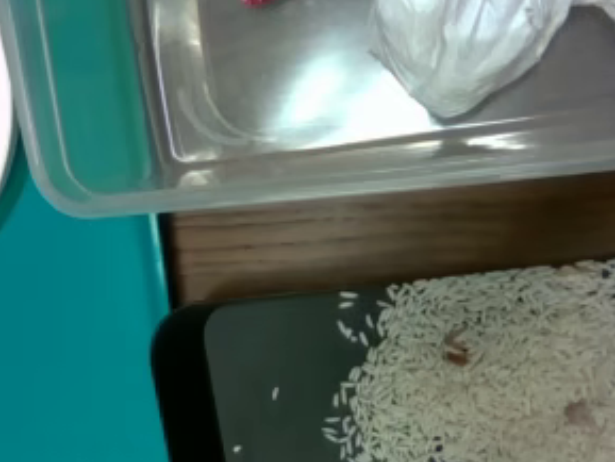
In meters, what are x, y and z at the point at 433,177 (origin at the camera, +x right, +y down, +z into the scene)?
(0.031, -0.014, 0.193)

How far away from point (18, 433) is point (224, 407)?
0.120m

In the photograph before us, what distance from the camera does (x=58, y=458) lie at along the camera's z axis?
340 millimetres

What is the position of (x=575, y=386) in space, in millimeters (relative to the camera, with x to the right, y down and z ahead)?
(100, 60, 290)

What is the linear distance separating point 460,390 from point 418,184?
134mm

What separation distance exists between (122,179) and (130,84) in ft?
0.188

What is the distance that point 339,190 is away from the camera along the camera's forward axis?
19.7 cm

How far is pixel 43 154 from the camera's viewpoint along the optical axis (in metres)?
0.213

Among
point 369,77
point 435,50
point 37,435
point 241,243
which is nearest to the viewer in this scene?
point 435,50

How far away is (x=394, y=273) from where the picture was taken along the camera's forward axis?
30.3 cm

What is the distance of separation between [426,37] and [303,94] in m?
0.062

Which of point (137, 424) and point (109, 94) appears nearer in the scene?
point (109, 94)

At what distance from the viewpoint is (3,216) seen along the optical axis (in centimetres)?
33.0

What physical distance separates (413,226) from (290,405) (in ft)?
0.312

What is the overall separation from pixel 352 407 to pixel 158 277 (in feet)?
0.337

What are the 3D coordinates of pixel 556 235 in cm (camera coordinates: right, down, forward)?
(9.2, 0.2, 29.1)

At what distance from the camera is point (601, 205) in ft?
0.942

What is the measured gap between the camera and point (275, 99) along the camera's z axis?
0.301m

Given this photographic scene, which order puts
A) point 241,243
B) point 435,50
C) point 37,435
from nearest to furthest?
1. point 435,50
2. point 241,243
3. point 37,435

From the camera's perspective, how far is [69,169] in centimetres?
21.8

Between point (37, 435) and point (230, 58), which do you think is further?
point (37, 435)

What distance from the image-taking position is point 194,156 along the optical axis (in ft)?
1.013
